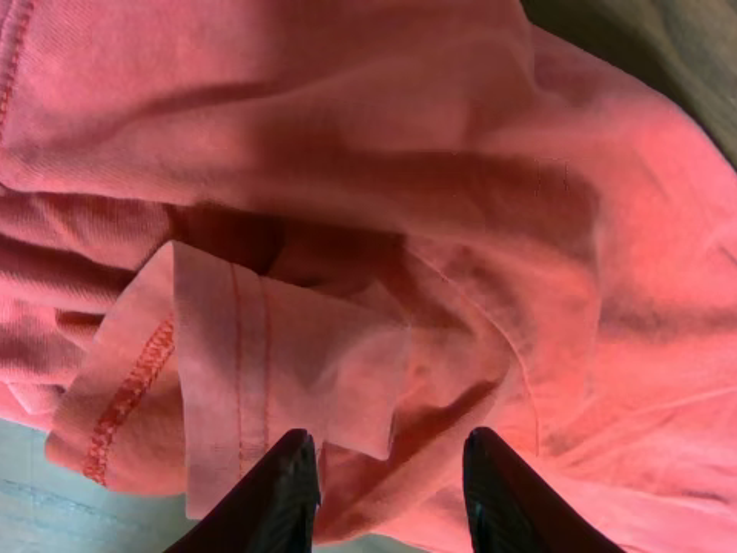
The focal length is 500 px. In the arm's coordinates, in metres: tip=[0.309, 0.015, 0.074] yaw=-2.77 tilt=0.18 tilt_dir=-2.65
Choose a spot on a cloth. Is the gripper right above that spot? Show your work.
Cloth: at (337, 217)
Spot straight below the gripper: (352, 313)
Gap right in the image ≈ -0.002 m
Gap up in the image ≈ 0.023 m
Image right, in the arm's axes = (cos(yaw), sin(yaw)) = (cos(-2.77), sin(-2.77)) = (-0.932, -0.363)
Image up, in the arm's axes = (-sin(yaw), cos(yaw)) = (0.363, -0.932)
Move = gap right * image right + gap up * image up = -0.002 * (-0.932, -0.363) + 0.023 * (0.363, -0.932) = (0.010, -0.021) m
Target = tip + move = (0.309, 0.015) + (0.010, -0.021) = (0.319, -0.006) m
Distance to move = sqrt(0.010^2 + (-0.021)^2) = 0.023 m
Lined up (within 0.02 m)? 0.023 >= 0.02, so no
